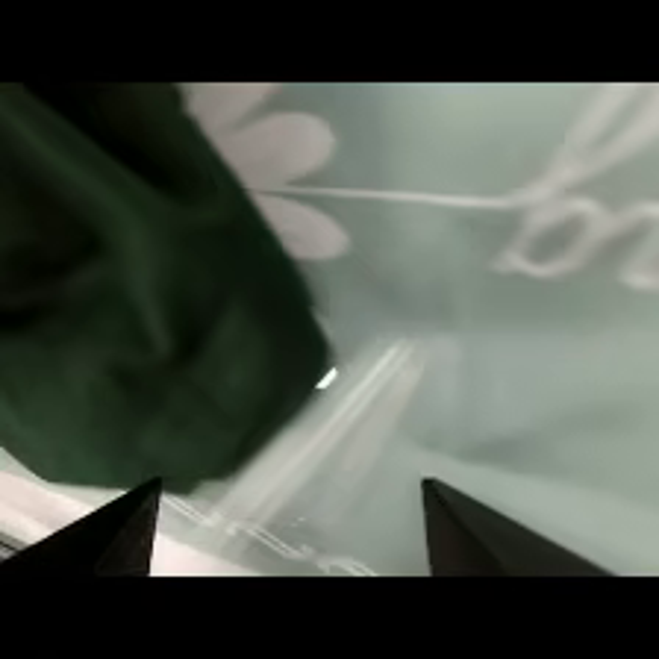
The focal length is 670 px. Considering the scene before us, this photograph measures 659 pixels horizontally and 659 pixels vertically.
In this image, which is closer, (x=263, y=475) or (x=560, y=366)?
(x=560, y=366)

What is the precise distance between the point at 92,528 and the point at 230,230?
0.273 feet

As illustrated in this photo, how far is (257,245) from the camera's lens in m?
0.178

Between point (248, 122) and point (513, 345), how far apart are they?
0.081 metres

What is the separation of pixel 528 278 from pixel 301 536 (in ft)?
0.425

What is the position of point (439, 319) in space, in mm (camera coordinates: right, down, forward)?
(36, -11, 159)

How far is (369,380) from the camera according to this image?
18.1 centimetres

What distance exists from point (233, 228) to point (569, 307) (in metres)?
0.086

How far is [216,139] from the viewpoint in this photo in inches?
6.57

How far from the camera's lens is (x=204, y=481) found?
0.248 m

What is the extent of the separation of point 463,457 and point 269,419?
0.062 m

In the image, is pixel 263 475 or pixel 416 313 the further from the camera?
pixel 263 475

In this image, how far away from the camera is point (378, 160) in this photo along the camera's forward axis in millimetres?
147

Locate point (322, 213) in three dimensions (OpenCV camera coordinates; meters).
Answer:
(0.009, -0.037, 0.162)

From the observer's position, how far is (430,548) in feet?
0.617

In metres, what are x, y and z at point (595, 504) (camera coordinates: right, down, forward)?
(0.074, 0.033, 0.162)

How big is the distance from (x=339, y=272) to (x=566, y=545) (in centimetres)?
9.1

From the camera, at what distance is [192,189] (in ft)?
0.590

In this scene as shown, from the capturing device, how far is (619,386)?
0.144 m

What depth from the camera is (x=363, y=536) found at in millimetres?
216

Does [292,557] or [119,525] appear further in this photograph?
[292,557]
